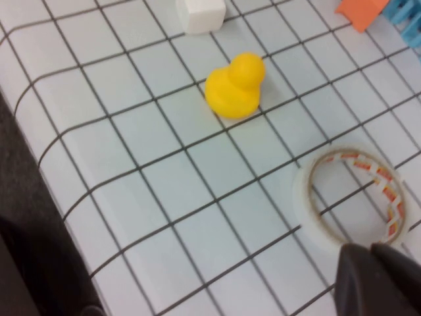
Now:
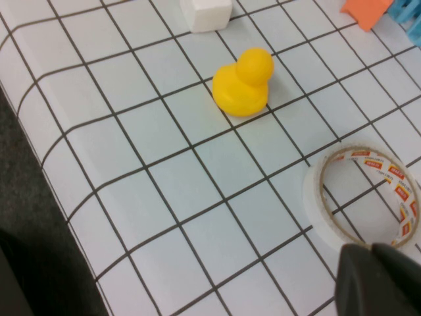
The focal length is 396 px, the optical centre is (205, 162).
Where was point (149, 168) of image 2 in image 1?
[143, 169]
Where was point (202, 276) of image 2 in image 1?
[193, 273]
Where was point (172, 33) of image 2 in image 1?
[167, 35]
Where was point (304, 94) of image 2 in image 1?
[296, 96]
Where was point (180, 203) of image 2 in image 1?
[172, 203]
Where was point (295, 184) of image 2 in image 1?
[284, 185]
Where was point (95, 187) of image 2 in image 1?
[90, 188]
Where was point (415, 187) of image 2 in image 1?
[402, 189]
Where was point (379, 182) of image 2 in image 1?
[368, 183]
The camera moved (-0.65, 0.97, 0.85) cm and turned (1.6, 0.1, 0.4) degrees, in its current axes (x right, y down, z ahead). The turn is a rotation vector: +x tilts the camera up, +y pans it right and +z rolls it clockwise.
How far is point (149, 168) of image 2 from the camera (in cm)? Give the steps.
In image 1: (143, 169)
Lens distortion: small
Corrected for the turn = (143, 169) rotated by (-1.6, -0.1, -0.4) degrees = (142, 181)
Shift in y = 181 - 168 = 13 px
Pixels from centre = 181 - 162 = 19 px
Depth = (focal length * move down - pixels from centre * move ahead) / shift = (396 * 0.97 - 19 * 0.85) / 13 = (384.12 - 16.15) / 13 = 367.97 / 13 = 28.3 cm
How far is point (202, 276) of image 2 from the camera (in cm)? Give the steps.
In image 1: (193, 273)
Lens distortion: small
Corrected for the turn = (193, 273) rotated by (-1.6, -0.1, -0.4) degrees = (193, 285)
Shift in x = 193 - 202 = -9 px, too small to triangulate
Estimated depth: about 26.8 cm
